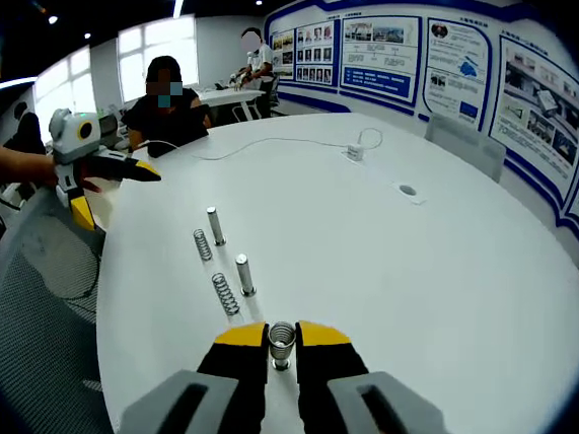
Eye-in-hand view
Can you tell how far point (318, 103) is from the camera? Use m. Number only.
3.006
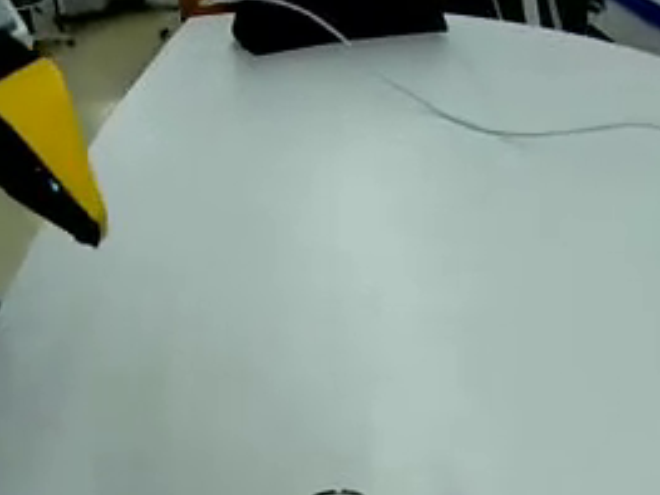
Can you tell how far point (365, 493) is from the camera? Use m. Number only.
0.158
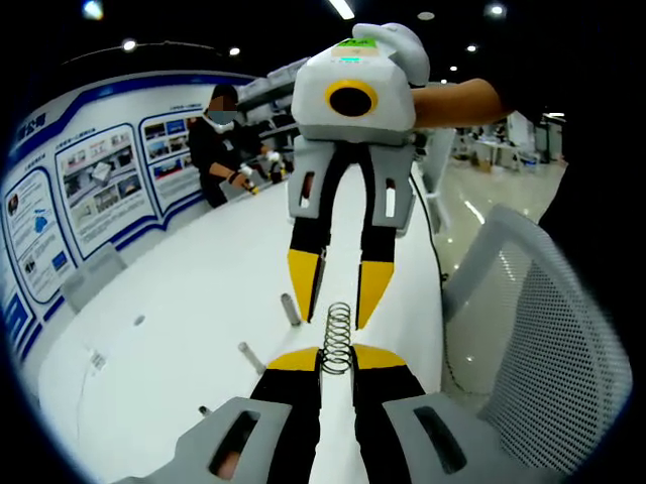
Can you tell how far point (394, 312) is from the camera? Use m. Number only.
0.289
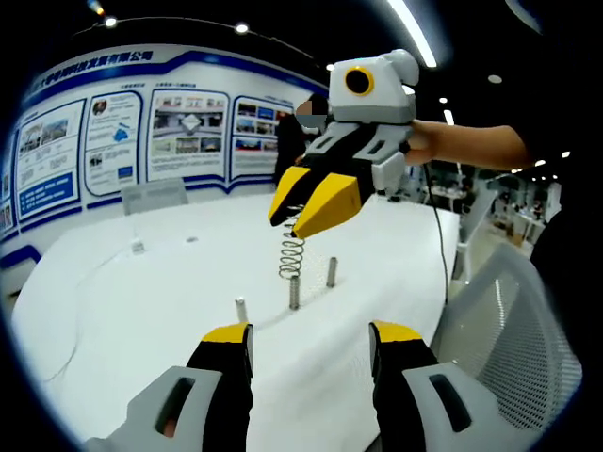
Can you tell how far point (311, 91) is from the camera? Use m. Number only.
2.628
